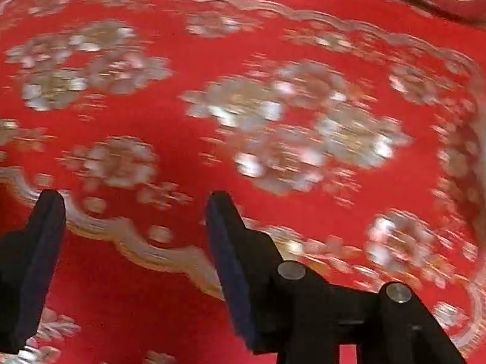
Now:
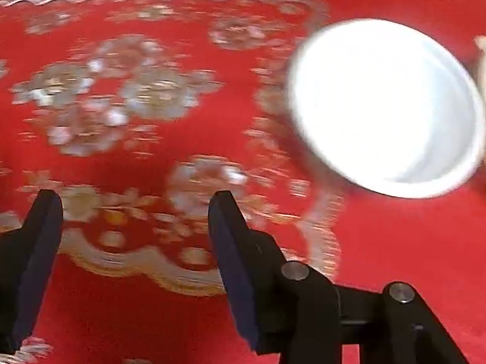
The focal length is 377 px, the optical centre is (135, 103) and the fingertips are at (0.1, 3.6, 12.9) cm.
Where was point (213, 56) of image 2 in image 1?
[397, 105]
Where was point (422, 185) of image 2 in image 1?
out of view
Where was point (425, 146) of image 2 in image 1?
out of view
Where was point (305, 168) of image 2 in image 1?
[475, 234]
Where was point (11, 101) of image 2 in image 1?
[183, 112]
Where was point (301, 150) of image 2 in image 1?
[473, 215]
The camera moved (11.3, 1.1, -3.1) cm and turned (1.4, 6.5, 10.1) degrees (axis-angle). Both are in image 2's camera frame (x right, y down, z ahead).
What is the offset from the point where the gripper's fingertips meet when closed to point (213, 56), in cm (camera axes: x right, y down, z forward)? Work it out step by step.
Match in image 1: (397, 105)
Lens distortion: too large to triangulate
Estimated depth ≈ 29.7 cm
Right of the camera ≈ 6.3 cm
Down from the camera ≈ -3.7 cm
From the fingertips = (right, down, depth) − fingertips = (6.3, -3.7, 29.7) − (0.1, 3.6, 12.9) = (6.2, -7.3, 16.8) cm
If I closed now, would that point be between the fingertips? no
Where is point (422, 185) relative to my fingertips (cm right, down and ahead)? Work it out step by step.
Match in image 1: out of view, so can't triangulate
Estimated depth ≈ 14.6 cm
Right of the camera ≈ 14.5 cm
Down from the camera ≈ 4.1 cm
From the fingertips = (right, down, depth) − fingertips = (14.5, 4.1, 14.6) − (0.1, 3.6, 12.9) = (14.4, 0.5, 1.7) cm
If I closed now, would that point be between the fingertips? no
